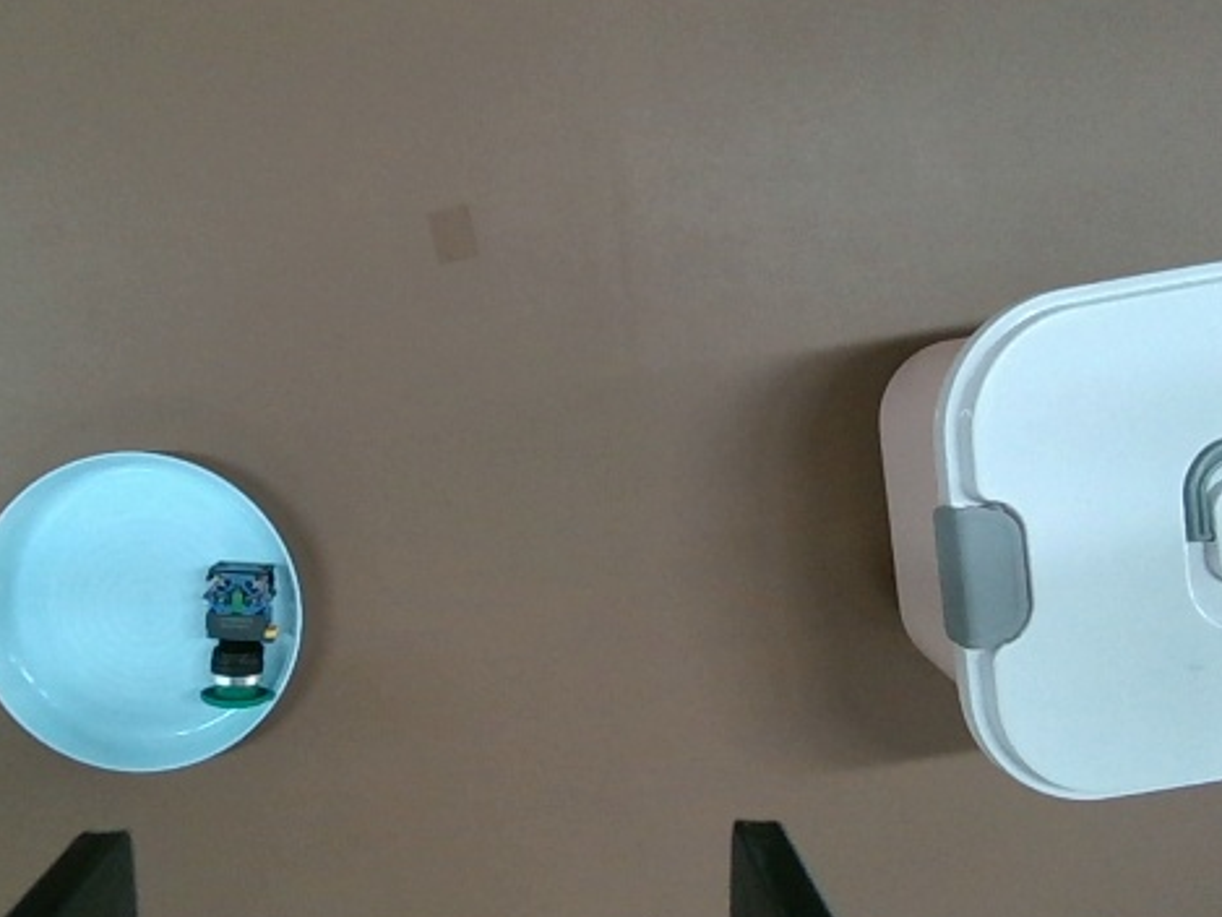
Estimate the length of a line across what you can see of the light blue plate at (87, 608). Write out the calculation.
True size ≈ 18.2 cm
Edges: (135, 454), (135, 769)
Apparent size = 769 − 454 = 315 px
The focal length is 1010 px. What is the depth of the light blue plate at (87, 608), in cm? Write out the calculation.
Distance from the camera = focal length × true size ÷ apparent size = 1010 × 18.2 ÷ 315 = 58.4 cm
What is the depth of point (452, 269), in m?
0.573
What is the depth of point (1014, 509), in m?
0.447
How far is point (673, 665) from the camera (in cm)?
60.3
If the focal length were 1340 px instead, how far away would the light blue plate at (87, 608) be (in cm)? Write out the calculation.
Distance from the camera = focal length × true size ÷ apparent size = 1340 × 18.2 ÷ 315 = 77.4 cm
